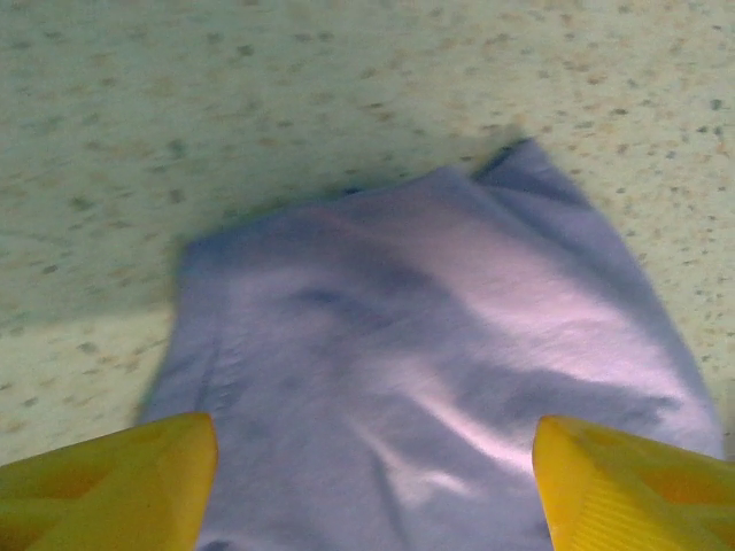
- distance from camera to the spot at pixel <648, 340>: 150 millimetres
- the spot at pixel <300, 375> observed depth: 132 millimetres
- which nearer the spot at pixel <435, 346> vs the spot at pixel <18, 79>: The spot at pixel <18, 79>
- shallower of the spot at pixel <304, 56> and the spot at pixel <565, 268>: The spot at pixel <304, 56>
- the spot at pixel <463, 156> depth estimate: 130 millimetres
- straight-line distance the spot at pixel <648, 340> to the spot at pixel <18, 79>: 193 millimetres
